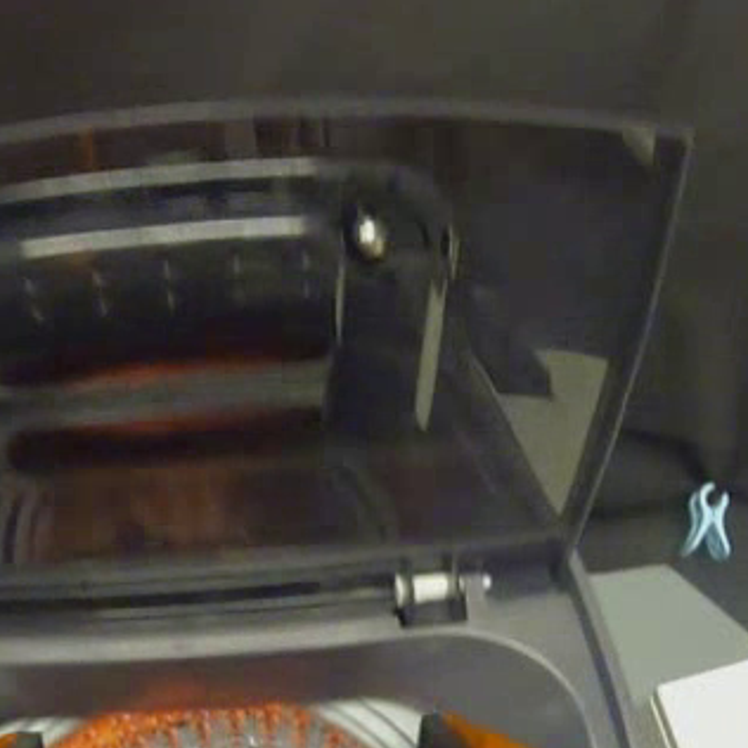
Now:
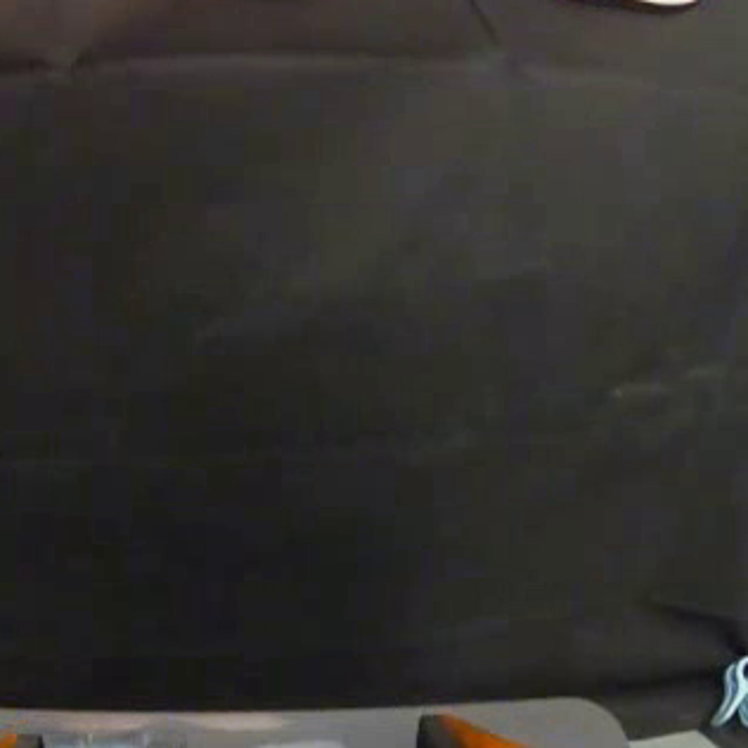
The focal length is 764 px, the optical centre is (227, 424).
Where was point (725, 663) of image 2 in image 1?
[688, 491]
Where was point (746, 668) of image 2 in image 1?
[709, 497]
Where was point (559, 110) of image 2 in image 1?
out of view
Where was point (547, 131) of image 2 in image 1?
out of view
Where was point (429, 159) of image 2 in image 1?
out of view
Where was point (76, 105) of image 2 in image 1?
out of view
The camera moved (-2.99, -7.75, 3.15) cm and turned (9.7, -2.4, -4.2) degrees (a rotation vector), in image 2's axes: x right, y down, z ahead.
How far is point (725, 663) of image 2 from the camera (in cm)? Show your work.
Same point in image 1: (688, 491)
Lens distortion: too large to triangulate
Depth ≈ 97.1 cm
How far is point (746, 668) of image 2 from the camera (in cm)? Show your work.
Same point in image 1: (709, 497)
Lens distortion: too large to triangulate
Depth ≈ 94.6 cm
